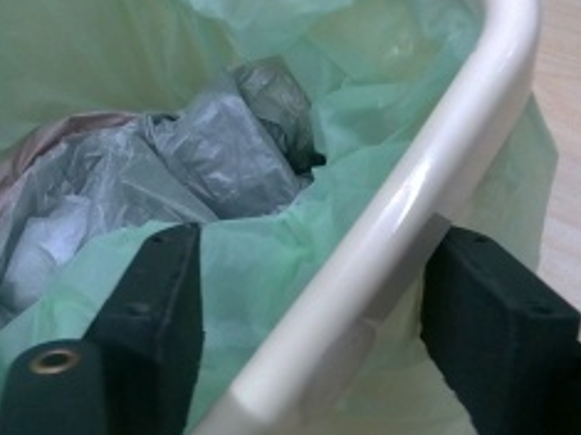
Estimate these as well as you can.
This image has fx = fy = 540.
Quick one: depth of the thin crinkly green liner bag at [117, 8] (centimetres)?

Roughly 17.3 centimetres.

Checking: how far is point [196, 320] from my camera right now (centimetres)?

Roughly 8.4 centimetres.

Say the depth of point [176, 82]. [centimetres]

Roughly 18.9 centimetres.

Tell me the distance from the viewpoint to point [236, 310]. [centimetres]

Roughly 12.6 centimetres.

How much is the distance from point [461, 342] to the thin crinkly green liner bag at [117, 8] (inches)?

Roughly 5.9 inches.

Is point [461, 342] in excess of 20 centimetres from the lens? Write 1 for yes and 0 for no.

0

